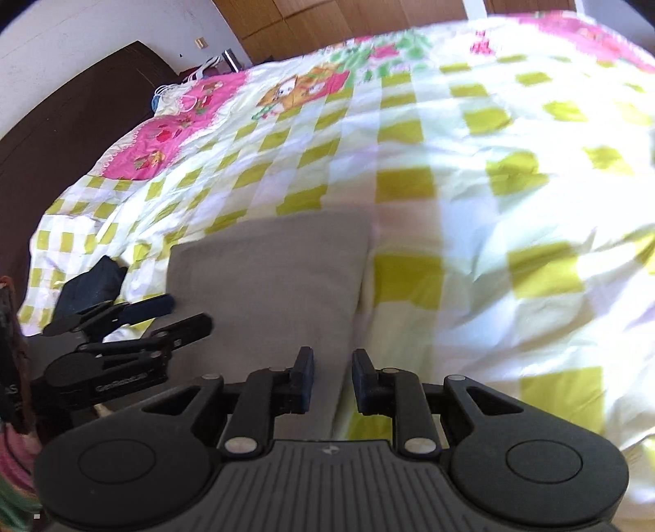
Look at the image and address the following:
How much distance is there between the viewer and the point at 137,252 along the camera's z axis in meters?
0.471

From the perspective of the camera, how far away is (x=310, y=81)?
683 mm

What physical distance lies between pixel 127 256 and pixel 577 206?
25.89 inches

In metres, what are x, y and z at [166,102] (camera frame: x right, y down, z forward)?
(-0.761, -0.837, 1.097)

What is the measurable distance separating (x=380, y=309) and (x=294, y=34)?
2.467 meters

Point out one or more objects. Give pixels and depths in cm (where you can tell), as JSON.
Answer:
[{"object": "checked bedspread", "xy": [409, 184], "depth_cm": 27.9}, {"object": "dark navy garment", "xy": [92, 282], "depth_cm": 43.4}, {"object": "grey pants", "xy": [278, 270]}]

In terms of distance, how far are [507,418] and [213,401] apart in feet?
0.254

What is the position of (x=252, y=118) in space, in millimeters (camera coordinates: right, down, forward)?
(-190, -401, 662)

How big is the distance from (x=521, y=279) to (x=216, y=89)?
1401 mm

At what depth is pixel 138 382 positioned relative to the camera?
5.99 inches

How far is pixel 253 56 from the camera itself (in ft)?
6.427

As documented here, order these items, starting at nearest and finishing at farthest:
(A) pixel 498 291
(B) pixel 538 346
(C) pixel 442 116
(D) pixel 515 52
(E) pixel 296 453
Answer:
1. (E) pixel 296 453
2. (B) pixel 538 346
3. (A) pixel 498 291
4. (C) pixel 442 116
5. (D) pixel 515 52

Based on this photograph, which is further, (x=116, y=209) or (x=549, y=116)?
(x=116, y=209)

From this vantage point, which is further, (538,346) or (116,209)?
(116,209)

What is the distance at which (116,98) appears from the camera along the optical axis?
955 millimetres

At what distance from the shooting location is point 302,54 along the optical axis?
1905mm

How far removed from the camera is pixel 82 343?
163 mm

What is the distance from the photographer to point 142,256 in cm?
45.4
